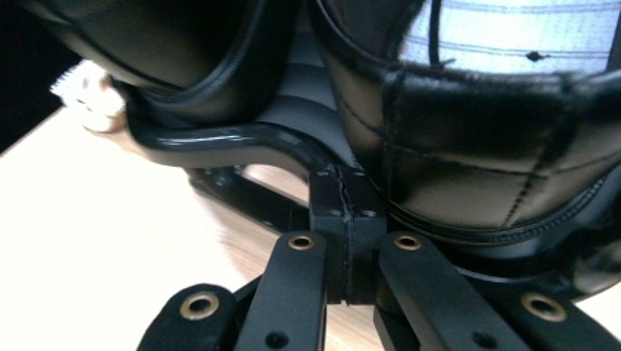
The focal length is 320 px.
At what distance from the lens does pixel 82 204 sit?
31.4 cm

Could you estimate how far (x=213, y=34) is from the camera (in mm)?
133

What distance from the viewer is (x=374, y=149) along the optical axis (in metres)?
0.097

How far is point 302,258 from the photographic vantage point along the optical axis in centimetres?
6.9

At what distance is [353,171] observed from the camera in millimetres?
115

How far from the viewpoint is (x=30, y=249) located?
11.59 inches

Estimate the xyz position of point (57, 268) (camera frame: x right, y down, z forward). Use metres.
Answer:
(-0.220, 0.082, 0.276)

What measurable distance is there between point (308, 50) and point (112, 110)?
250mm

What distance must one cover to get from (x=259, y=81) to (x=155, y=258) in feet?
0.613

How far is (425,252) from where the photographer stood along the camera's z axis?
7.1cm

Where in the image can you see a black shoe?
(475,160)

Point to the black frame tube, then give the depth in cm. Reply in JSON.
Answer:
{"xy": [220, 138], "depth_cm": 16.7}

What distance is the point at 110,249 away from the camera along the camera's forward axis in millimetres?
276

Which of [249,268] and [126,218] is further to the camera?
[126,218]

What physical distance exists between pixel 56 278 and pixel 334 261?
0.298 m

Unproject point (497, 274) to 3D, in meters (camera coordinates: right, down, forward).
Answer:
(0.054, 0.028, 0.091)

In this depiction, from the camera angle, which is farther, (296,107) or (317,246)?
(296,107)

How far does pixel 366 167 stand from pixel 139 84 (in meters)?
0.107

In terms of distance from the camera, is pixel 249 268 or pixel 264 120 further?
pixel 249 268
